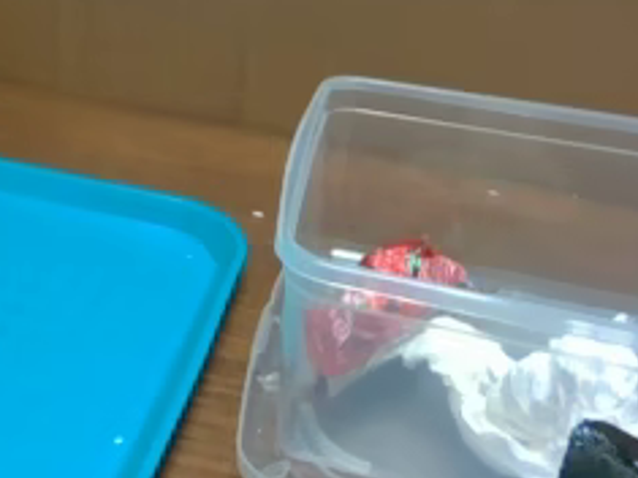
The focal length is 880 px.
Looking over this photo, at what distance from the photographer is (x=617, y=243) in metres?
0.470

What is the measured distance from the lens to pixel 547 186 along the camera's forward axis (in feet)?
1.513

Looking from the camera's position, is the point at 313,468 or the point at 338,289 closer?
the point at 338,289

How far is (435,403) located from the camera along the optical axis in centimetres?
32.8

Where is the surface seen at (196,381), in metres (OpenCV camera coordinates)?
(-0.053, 0.060, 0.381)

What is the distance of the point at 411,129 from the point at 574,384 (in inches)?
7.07

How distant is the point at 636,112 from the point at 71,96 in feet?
1.268

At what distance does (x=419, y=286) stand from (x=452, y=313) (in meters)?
0.013

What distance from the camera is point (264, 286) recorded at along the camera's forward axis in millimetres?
469

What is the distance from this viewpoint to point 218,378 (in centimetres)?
40.1

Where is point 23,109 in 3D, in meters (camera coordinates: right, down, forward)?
(-0.216, -0.094, 0.617)

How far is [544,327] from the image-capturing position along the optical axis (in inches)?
11.84

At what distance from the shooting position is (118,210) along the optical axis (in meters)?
0.499

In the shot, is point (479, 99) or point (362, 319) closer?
point (362, 319)

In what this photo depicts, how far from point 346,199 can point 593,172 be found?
11.8 centimetres

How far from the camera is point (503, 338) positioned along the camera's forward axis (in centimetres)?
30.7

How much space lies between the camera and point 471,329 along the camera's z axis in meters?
0.306

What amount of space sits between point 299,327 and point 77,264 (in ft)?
0.580

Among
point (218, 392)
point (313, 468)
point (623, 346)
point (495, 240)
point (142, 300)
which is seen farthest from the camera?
point (495, 240)

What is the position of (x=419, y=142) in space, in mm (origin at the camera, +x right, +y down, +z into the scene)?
(48, -49, 459)

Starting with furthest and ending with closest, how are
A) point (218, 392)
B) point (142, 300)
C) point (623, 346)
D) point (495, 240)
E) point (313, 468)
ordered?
point (495, 240), point (142, 300), point (218, 392), point (313, 468), point (623, 346)

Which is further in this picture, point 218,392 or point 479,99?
point 479,99

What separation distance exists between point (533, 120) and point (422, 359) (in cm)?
17.3
